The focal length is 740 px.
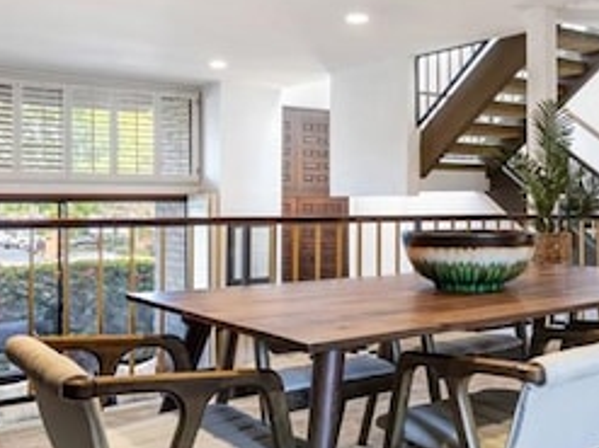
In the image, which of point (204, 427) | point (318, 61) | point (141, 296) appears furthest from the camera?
point (318, 61)

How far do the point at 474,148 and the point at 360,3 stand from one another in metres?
2.68

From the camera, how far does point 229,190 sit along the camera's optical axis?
8046mm

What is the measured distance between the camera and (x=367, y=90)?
24.1ft

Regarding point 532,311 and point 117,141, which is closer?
point 532,311

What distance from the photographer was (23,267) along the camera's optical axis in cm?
743

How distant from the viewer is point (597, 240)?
17.1 feet

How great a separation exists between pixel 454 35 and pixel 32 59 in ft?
12.6

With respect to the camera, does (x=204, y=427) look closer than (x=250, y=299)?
Yes

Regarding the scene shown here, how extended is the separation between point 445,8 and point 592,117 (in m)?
3.14

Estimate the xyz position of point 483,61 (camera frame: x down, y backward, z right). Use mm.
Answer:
(-1459, -6523, 1671)

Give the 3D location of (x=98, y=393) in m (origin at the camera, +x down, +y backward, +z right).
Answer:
(0.28, -1.28, -0.33)

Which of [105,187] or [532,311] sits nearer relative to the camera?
[532,311]

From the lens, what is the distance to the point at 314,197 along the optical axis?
9.37 meters

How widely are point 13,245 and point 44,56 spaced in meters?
1.78

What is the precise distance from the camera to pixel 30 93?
7620 millimetres

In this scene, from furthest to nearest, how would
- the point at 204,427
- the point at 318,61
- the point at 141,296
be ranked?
the point at 318,61 > the point at 141,296 > the point at 204,427

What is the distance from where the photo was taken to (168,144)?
326 inches

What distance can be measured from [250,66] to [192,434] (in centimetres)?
618

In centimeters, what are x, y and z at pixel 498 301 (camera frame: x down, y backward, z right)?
(21, -200, 55)

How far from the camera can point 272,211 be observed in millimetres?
8228

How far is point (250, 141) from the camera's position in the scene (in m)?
8.17

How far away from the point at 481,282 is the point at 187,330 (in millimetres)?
856
